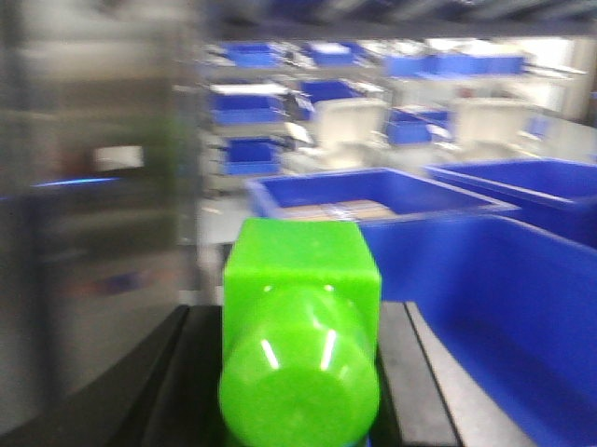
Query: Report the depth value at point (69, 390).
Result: Approx. 21.8 centimeters.
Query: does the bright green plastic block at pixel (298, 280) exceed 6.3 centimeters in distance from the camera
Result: Yep.
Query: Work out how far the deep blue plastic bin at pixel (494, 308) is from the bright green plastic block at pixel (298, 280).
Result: Approx. 63.1 centimeters.
